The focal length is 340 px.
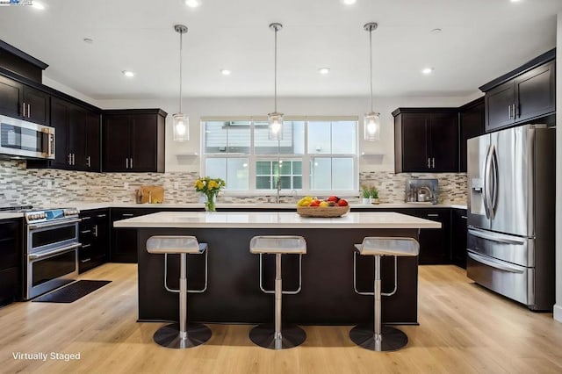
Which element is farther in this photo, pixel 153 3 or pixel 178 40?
pixel 178 40

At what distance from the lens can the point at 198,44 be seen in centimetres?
360

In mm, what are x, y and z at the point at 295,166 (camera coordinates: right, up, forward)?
(249, 354, 5812)

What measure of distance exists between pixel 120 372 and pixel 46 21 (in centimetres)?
305

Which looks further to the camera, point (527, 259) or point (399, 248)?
point (527, 259)

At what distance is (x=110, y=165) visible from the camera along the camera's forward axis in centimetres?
551

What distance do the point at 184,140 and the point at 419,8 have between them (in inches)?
93.2

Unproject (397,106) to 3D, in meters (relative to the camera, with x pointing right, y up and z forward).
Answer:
(1.96, 1.35, 5.70)

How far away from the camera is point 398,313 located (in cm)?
284

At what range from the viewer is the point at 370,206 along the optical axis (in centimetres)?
507

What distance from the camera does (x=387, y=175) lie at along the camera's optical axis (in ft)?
18.8

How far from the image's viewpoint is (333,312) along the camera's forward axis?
111 inches

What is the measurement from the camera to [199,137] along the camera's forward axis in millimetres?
5750

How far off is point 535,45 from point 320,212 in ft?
9.77

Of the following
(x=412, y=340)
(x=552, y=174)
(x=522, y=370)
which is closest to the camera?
(x=522, y=370)

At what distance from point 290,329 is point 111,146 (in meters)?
4.37

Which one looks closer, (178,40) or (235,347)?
(235,347)

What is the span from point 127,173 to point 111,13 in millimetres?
3282

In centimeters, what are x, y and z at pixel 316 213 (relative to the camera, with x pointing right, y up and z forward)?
(30, -23, 290)

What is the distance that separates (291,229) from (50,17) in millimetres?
2839

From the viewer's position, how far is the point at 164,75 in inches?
180

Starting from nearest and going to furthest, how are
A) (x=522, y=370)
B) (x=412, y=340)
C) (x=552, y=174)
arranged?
(x=522, y=370) < (x=412, y=340) < (x=552, y=174)

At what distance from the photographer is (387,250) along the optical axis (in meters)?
2.38
